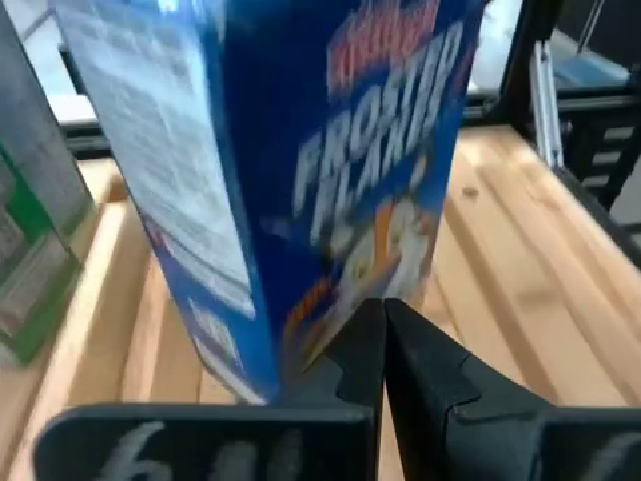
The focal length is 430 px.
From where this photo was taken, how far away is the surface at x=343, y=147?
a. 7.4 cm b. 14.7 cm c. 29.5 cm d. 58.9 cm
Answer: a
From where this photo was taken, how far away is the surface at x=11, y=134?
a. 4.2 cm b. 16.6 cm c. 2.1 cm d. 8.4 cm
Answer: b
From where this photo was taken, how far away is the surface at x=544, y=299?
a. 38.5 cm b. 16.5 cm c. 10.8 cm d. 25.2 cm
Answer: b
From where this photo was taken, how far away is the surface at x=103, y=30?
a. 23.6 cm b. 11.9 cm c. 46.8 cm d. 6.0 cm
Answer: d
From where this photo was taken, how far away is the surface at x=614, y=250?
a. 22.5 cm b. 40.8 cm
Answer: b
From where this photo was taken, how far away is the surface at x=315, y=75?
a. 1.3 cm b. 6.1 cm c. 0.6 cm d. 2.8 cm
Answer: b
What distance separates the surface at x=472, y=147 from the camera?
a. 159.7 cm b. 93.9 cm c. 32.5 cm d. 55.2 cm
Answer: d
